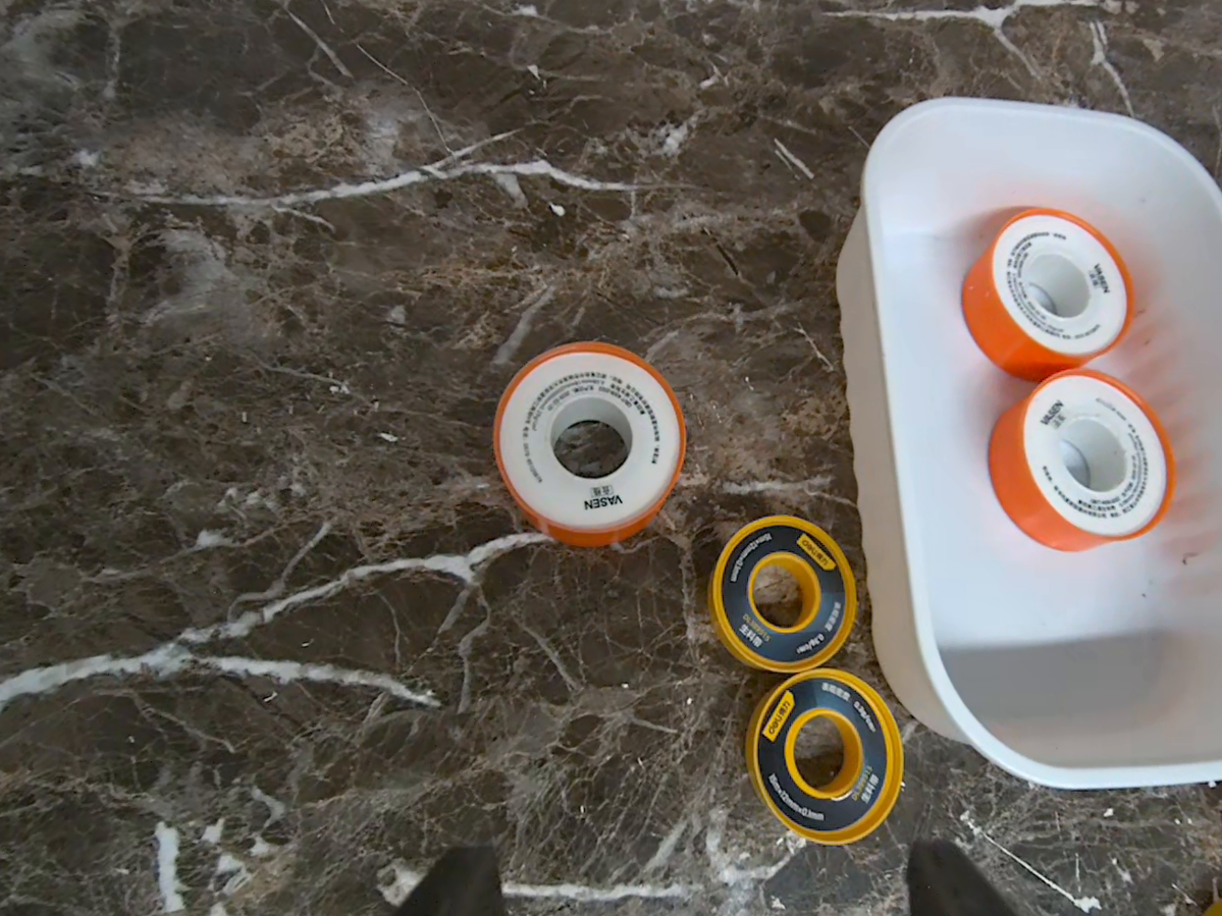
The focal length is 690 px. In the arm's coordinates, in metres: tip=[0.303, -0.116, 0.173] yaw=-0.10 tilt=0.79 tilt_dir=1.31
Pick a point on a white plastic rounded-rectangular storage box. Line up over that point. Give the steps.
White plastic rounded-rectangular storage box: at (1151, 660)
Going straight down, the gripper lands at: (623, 781)
Error right in the image ≈ 0.223 m
Error up in the image ≈ 0.042 m
Image right, in the arm's axes = (cos(yaw), sin(yaw)) = (cos(-0.10), sin(-0.10)) = (0.995, -0.100)
Image up, in the arm's axes = (-sin(yaw), cos(yaw)) = (0.100, 0.995)
Move = error right * image right + error up * image up = 0.223 * (0.995, -0.100) + 0.042 * (0.100, 0.995) = (0.226, 0.019) m
Goal = tip + move = (0.303, -0.116) + (0.226, 0.019) = (0.529, -0.097) m
Length of the move = sqrt(0.226^2 + 0.019^2) = 0.227 m
Lined up before moving (within 0.02 m)? 0.227 >= 0.02, so no
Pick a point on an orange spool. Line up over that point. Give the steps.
Orange spool: at (1049, 308)
Going straight down, the gripper lands at: (623, 781)
Error right in the image ≈ 0.187 m
Error up in the image ≈ 0.189 m
Image right, in the arm's axes = (cos(yaw), sin(yaw)) = (cos(-0.10), sin(-0.10)) = (0.995, -0.100)
Image up, in the arm's axes = (-sin(yaw), cos(yaw)) = (0.100, 0.995)
Move = error right * image right + error up * image up = 0.187 * (0.995, -0.100) + 0.189 * (0.100, 0.995) = (0.205, 0.169) m
Goal = tip + move = (0.303, -0.116) + (0.205, 0.169) = (0.508, 0.053) m
Length of the move = sqrt(0.205^2 + 0.169^2) = 0.266 m
Lined up before moving (within 0.02 m)? 0.266 >= 0.02, so no
